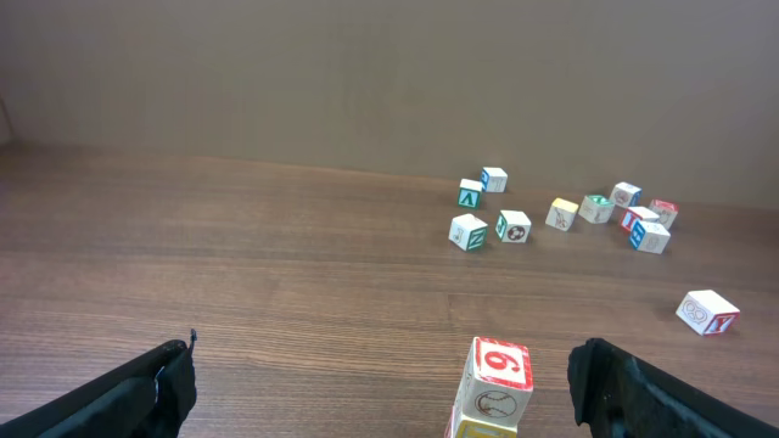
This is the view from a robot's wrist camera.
- How far is it, along the gripper's heading, from the fingertips to the cube located at column 707, row 312? Answer in cm.
- 22.3 centimeters
